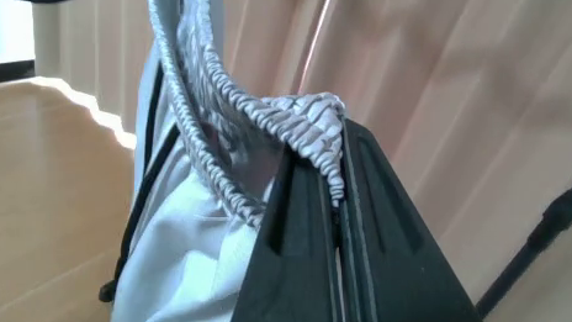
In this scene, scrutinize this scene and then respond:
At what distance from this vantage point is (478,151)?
79.3cm

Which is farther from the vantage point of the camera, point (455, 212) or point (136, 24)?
point (136, 24)

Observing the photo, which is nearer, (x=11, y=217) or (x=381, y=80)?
(x=381, y=80)

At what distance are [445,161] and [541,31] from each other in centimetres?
30.2

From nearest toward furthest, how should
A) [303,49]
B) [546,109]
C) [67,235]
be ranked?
1. [546,109]
2. [303,49]
3. [67,235]

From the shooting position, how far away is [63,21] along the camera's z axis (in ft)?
4.267

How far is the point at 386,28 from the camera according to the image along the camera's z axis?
79.0cm

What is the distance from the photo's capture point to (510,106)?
0.730m

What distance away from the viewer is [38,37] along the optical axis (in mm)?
1413

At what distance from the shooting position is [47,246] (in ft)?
3.722

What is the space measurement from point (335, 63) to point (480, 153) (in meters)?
0.358

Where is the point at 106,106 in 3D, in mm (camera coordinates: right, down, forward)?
(-621, -189, 1403)

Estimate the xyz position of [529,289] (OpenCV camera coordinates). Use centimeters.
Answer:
(54.3, 28.6, 87.8)

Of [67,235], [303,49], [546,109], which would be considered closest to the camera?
[546,109]

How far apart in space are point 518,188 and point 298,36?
568 mm

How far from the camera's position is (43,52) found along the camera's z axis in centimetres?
142.9

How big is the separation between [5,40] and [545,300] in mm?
2075

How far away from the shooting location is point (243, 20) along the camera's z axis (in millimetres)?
931

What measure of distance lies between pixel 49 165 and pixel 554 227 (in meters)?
1.437

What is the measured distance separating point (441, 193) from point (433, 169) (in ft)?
0.186

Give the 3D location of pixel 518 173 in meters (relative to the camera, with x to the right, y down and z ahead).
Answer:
(0.461, 0.024, 0.777)

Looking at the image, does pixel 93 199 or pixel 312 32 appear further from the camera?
pixel 93 199

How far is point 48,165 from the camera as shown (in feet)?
4.504
